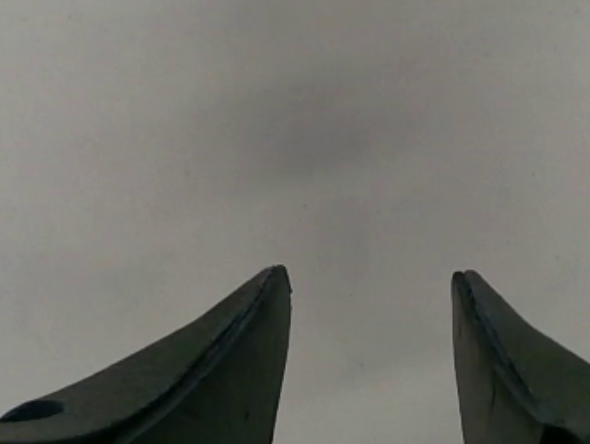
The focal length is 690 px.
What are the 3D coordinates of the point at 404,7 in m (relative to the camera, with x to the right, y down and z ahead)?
(0.036, -0.071, 0.222)

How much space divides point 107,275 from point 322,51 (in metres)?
0.107

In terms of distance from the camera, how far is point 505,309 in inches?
4.41

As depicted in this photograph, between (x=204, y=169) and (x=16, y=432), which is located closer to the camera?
(x=16, y=432)

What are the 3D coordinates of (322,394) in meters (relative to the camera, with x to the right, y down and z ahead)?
(0.011, 0.064, 0.259)

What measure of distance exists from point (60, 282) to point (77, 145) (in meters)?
0.049

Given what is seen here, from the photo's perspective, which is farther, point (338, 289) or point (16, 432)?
point (338, 289)

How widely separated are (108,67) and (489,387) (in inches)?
6.98

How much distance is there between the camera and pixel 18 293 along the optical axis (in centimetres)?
25.0

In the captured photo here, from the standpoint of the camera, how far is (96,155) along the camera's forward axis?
0.775 feet

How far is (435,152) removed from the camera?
9.22 inches

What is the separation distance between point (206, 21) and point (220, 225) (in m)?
0.068

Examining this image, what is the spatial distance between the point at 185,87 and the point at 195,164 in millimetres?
26

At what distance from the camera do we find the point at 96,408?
3.09 inches

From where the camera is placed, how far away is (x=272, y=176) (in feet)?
0.778

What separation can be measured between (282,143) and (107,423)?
171 millimetres

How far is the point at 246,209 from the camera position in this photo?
0.240 metres

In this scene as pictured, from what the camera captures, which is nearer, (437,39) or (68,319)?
(437,39)

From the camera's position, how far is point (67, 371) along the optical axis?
257 millimetres

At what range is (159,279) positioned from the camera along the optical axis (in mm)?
248

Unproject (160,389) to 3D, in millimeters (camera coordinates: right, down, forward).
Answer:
(-16, 20, 86)

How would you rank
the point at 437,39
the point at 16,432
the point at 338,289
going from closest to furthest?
1. the point at 16,432
2. the point at 437,39
3. the point at 338,289

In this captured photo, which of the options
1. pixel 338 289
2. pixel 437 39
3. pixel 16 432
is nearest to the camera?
pixel 16 432
